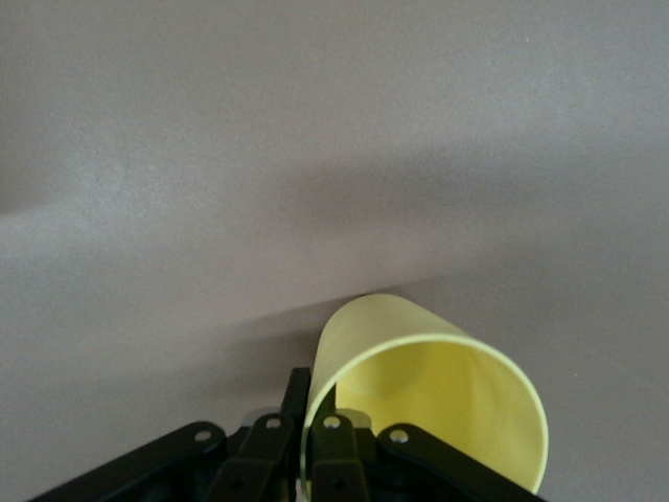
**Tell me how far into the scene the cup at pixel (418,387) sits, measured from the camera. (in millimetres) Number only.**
196

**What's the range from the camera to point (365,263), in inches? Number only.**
7.6

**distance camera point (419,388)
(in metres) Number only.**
0.195

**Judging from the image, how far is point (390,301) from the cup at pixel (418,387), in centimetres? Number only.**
4.9

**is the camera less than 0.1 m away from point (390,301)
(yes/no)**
no

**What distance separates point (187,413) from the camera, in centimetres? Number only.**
19.5

